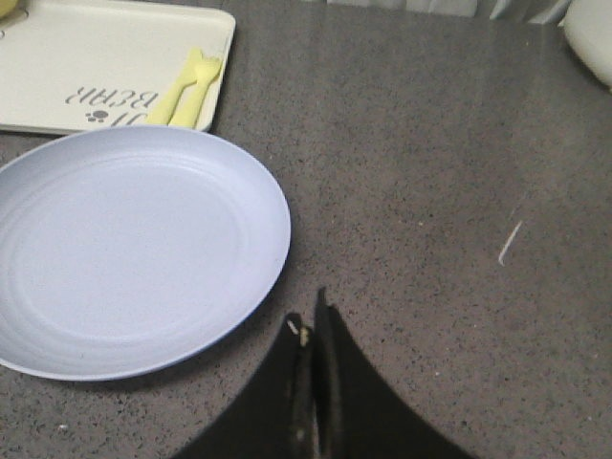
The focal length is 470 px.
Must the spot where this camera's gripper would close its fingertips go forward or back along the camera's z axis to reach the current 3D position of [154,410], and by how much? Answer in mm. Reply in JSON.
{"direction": "forward", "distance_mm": 155}

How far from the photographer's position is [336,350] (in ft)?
0.299

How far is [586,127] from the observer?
510 mm

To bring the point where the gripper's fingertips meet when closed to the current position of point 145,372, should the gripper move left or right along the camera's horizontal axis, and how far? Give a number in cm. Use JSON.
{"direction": "left", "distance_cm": 8.9}

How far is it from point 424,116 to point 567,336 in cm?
25.9

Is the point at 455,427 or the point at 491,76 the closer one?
the point at 455,427

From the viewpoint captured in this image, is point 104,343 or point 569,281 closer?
point 104,343

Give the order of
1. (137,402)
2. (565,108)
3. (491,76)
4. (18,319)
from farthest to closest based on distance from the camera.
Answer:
(491,76) > (565,108) > (18,319) > (137,402)

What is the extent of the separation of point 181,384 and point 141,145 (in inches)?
8.23

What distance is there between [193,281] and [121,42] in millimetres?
342

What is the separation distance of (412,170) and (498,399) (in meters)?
0.211

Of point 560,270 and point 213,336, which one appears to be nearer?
point 213,336

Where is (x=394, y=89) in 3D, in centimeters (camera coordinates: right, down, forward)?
(10.2, -14.4, 52.7)

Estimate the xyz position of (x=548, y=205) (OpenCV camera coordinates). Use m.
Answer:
(0.218, -0.012, 0.421)

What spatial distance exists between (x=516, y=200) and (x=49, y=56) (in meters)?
0.489

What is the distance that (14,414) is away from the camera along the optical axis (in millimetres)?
264

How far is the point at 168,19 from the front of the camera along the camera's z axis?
0.581 m

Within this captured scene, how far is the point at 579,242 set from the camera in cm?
39.3

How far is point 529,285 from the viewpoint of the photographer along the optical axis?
35.8 centimetres

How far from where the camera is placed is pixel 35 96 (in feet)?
1.488

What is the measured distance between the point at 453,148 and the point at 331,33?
24.7 cm

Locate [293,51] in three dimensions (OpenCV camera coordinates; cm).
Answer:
(-1.2, -20.0, 56.5)

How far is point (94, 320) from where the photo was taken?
0.303 metres

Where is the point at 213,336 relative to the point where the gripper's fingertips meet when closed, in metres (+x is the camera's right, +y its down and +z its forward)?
(-0.056, 0.038, 0.165)

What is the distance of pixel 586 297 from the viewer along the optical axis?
0.355m

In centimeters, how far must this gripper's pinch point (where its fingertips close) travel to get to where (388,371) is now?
20.1

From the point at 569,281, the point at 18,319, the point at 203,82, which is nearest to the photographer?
the point at 18,319
